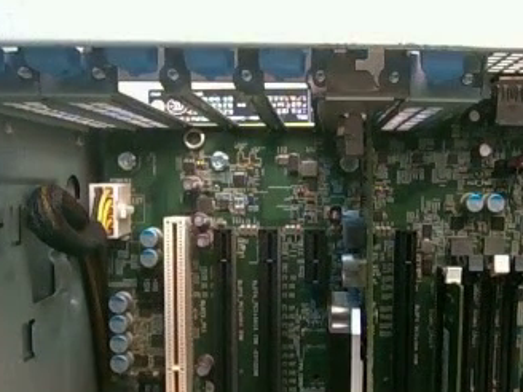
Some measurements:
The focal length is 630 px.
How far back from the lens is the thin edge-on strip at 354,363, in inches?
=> 8.1 inches.
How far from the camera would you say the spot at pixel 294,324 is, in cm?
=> The spot at pixel 294,324 sits about 28.7 centimetres away.
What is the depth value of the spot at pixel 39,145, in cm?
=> Somewhere near 24.7 centimetres.
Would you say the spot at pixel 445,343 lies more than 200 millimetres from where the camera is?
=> yes
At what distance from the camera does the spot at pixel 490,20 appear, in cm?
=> Estimated at 13.1 centimetres.
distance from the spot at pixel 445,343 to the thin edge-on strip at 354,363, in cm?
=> roughly 8.1 centimetres
